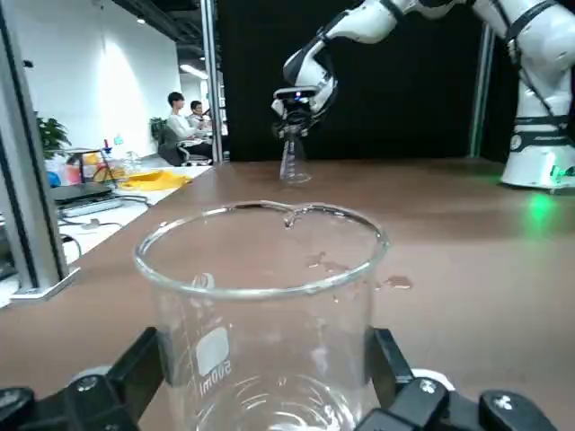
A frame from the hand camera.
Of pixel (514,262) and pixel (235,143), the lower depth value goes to pixel (514,262).
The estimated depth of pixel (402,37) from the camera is 1420mm.
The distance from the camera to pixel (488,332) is 337mm.
